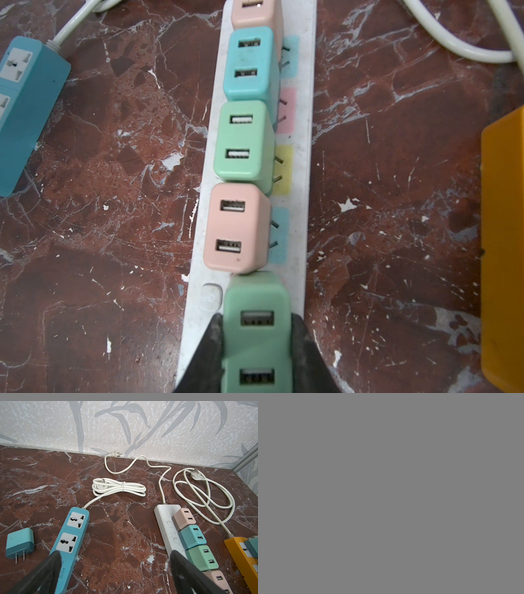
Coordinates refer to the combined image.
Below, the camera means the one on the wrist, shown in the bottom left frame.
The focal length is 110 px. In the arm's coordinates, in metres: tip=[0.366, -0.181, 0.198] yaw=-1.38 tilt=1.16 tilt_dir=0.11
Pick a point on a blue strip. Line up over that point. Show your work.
Blue strip: at (68, 560)
Spot straight below the gripper: (98, 579)
Offset right in the picture ≈ -0.063 m
Offset up in the picture ≈ 0.025 m
Picture right, in the arm's axes = (cos(yaw), sin(yaw)) = (cos(-1.38), sin(-1.38)) = (0.190, -0.982)
Picture up, in the arm's axes = (-sin(yaw), cos(yaw)) = (0.982, 0.190)
Move = offset right × picture right + offset up × picture up = -0.063 × (0.190, -0.982) + 0.025 × (0.982, 0.190) = (0.013, 0.067) m
Goal = tip + move = (0.366, -0.181) + (0.013, 0.067) = (0.379, -0.114) m
Distance to move = √(0.013² + 0.067²) = 0.068 m
Lined up before the move (within 0.02 m)? 0.068 ≥ 0.02, so no
